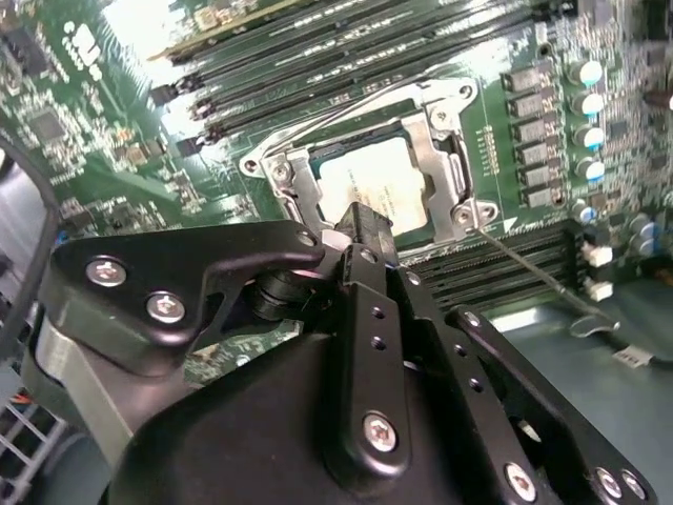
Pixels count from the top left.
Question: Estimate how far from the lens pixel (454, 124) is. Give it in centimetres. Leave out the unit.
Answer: 17.1

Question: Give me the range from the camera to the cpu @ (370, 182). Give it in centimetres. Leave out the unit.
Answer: 17.9

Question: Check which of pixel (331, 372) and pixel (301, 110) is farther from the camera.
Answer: pixel (301, 110)

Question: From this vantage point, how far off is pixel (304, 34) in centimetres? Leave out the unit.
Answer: 15.6

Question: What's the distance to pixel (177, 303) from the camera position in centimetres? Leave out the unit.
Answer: 7.2

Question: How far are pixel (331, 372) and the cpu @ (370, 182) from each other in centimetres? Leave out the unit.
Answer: 11.5

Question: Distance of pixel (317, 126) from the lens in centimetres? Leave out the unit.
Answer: 17.3

